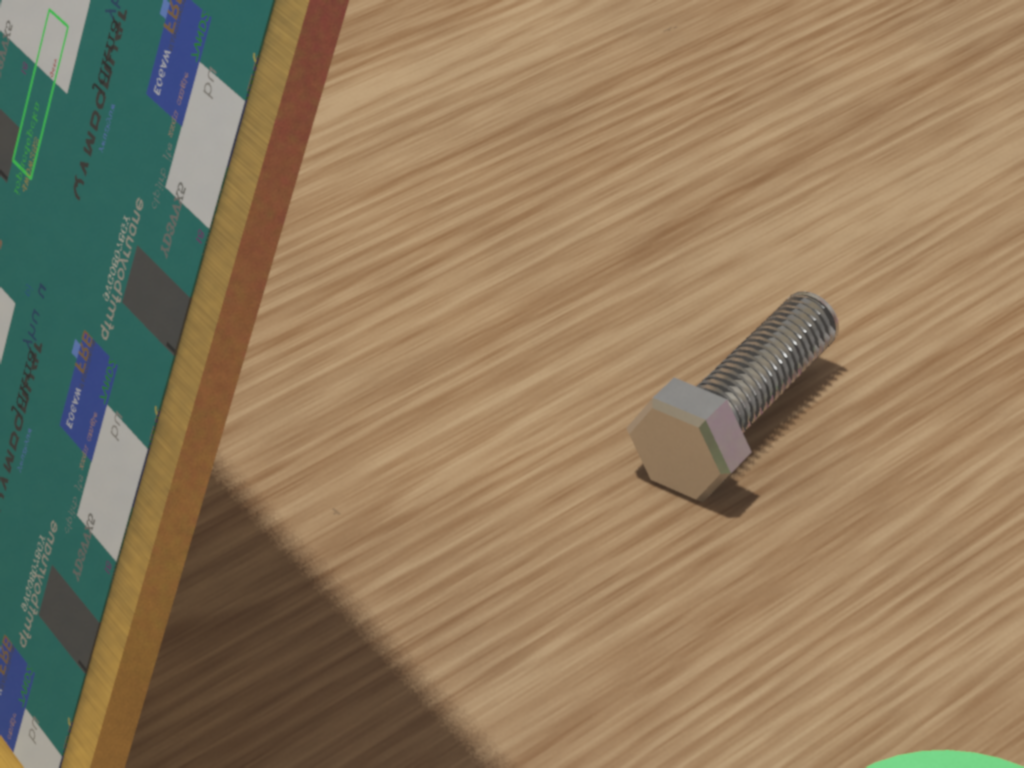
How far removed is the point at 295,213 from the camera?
2.254 feet

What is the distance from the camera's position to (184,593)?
57.0cm

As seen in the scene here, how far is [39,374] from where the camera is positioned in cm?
49.1

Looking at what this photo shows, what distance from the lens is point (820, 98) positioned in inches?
28.63

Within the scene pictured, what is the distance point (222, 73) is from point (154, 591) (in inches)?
3.88

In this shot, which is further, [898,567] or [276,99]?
[898,567]

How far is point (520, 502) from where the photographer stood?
1.943 ft

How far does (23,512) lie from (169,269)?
0.239 feet

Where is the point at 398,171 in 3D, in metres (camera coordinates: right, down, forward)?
(-0.032, -0.059, 0.702)

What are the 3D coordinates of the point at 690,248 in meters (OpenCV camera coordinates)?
(0.047, -0.036, 0.671)

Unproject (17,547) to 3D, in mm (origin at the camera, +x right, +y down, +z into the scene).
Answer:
(-98, 32, 500)

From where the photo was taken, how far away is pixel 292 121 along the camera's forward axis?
429 millimetres

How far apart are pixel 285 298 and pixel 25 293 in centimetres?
16.7

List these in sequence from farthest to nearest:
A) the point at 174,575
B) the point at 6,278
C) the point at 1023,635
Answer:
1. the point at 1023,635
2. the point at 6,278
3. the point at 174,575

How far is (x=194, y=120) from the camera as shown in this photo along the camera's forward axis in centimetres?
44.5

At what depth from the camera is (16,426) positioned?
49.8cm

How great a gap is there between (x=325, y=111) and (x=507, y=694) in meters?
0.240

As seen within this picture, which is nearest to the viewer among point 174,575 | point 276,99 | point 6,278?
point 276,99

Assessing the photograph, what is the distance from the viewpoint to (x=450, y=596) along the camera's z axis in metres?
0.568

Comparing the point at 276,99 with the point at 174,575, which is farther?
the point at 174,575

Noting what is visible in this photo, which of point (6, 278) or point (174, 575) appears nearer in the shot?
point (174, 575)

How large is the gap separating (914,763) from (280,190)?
17.3 cm

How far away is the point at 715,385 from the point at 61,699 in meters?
0.181
